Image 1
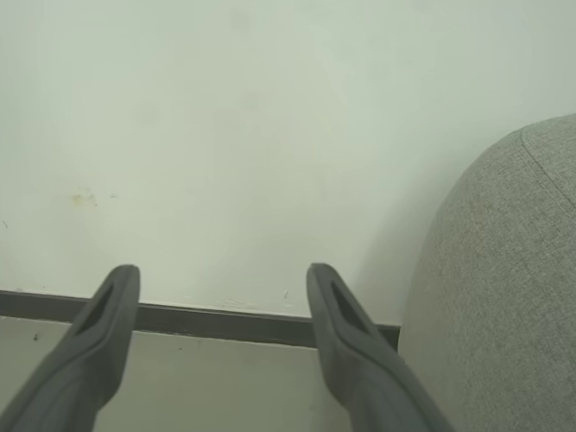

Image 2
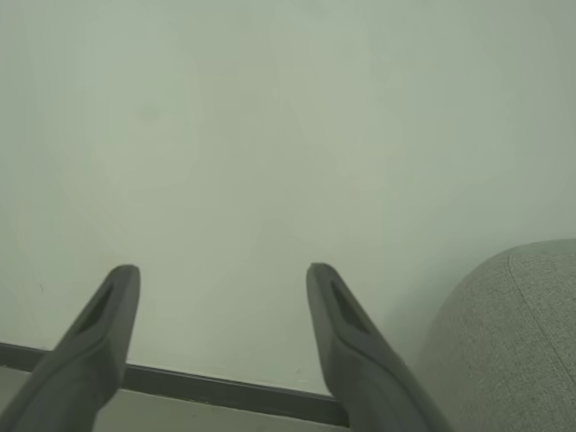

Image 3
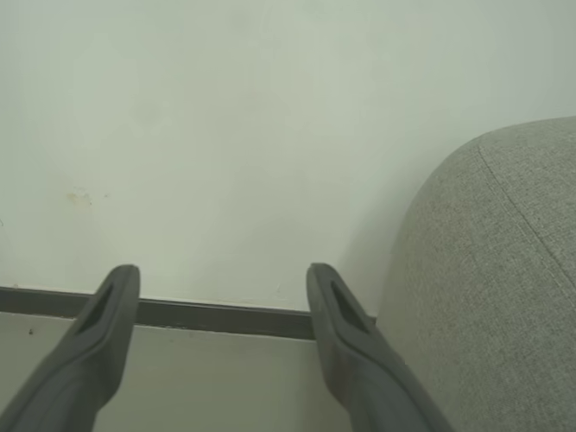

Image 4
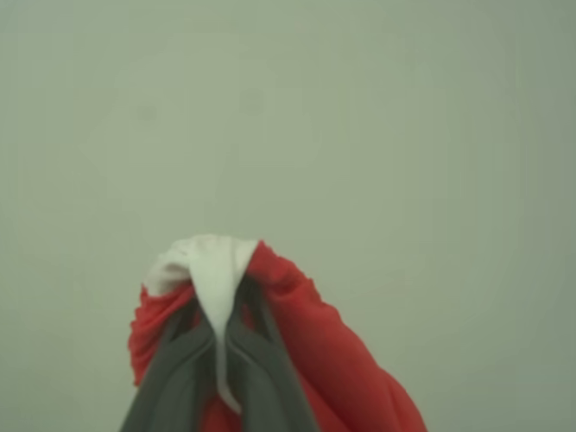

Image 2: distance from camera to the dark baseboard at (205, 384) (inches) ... 22
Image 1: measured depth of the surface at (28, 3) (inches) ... 15
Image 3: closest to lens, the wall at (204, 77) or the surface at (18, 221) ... wall at (204, 77)
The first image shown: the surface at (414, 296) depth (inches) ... 14
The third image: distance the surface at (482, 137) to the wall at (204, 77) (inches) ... 10
